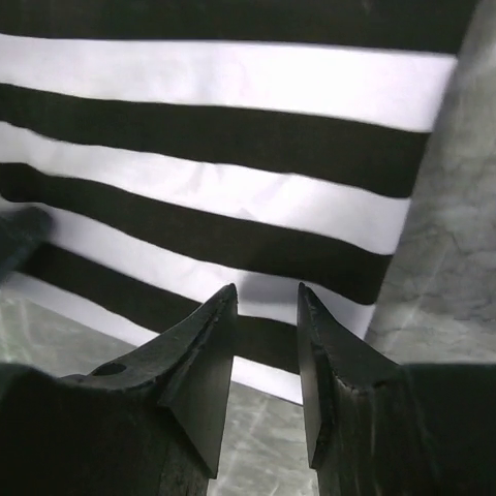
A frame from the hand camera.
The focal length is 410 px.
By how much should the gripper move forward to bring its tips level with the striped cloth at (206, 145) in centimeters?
Estimated 3.7 centimeters.
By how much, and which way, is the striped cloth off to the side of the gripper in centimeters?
Looks like 2.1 centimeters to the left.
